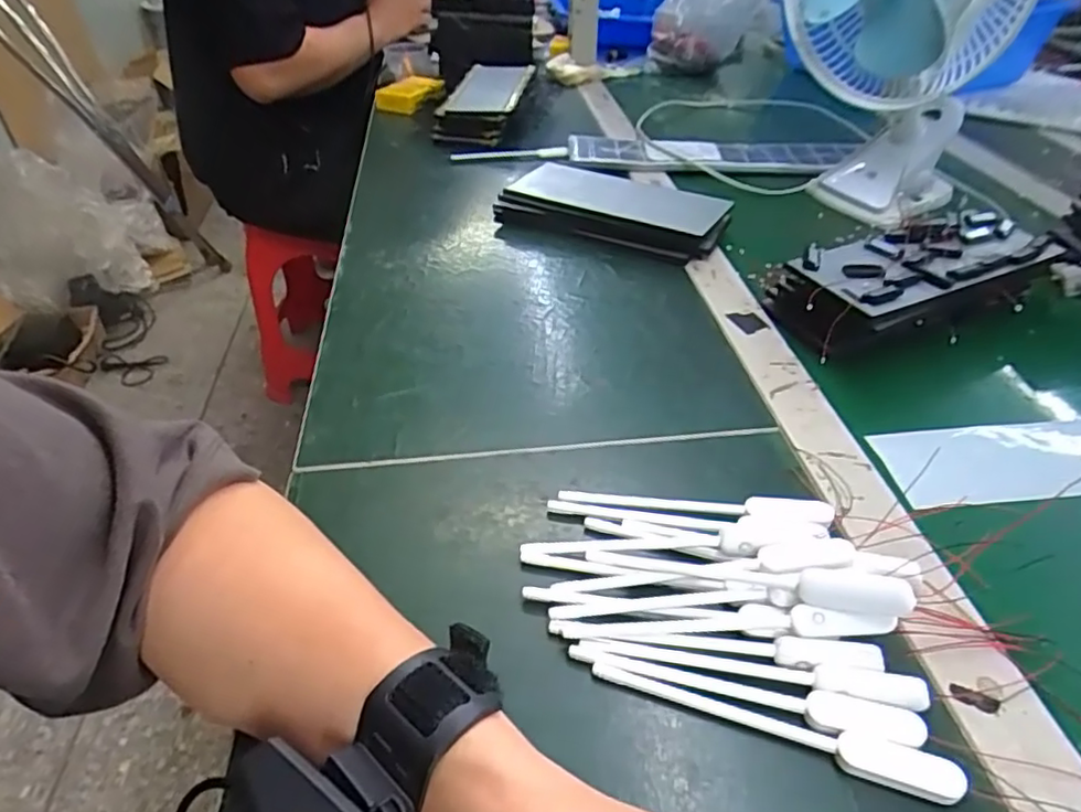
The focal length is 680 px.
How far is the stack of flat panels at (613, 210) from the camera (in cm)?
64.6
